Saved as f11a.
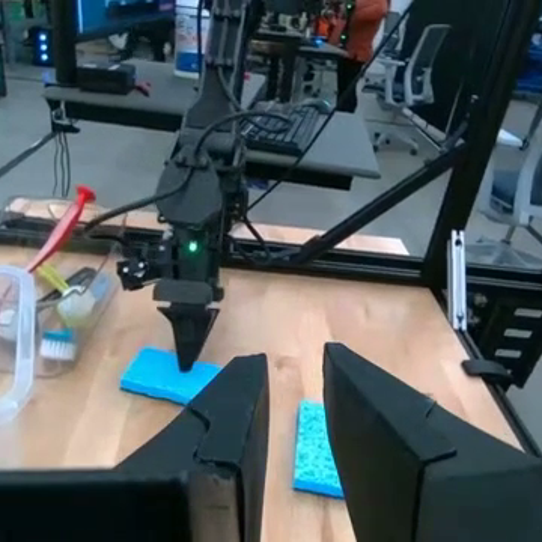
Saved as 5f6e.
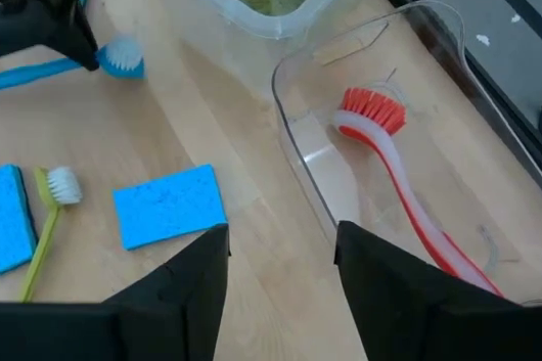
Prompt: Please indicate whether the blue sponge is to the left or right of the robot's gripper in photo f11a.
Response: Left

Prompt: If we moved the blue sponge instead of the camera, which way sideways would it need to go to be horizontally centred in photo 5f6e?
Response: Right

